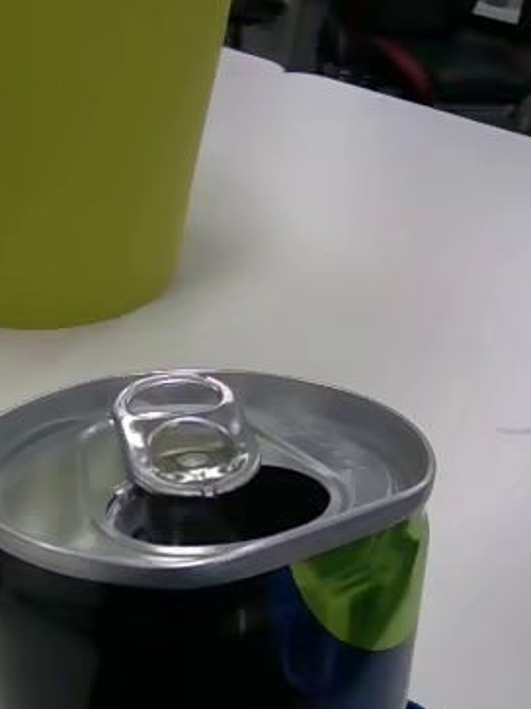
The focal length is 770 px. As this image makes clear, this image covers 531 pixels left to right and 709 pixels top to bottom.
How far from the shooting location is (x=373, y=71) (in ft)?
8.93

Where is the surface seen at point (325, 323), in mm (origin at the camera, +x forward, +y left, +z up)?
(391, -29, 15)

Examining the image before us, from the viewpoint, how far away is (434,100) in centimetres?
252.8

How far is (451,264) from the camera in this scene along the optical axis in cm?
47.7

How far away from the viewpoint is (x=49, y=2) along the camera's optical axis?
0.876 feet

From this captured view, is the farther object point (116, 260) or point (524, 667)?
point (116, 260)

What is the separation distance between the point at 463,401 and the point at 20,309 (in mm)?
201

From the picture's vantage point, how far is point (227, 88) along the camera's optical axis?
0.73m

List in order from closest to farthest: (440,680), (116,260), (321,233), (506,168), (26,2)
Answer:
(440,680), (26,2), (116,260), (321,233), (506,168)

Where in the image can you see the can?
(196, 690)

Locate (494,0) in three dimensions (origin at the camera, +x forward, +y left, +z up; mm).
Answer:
(3637, -993, 1525)

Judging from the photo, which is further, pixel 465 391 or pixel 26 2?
pixel 465 391

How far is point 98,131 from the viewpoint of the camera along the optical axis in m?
0.30

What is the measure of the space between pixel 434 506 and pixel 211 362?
4.59 inches

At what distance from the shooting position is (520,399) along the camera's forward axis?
0.36 m

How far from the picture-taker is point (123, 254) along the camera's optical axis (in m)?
0.35

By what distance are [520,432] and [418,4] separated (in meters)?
2.61

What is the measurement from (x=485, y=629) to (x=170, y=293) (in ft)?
0.74
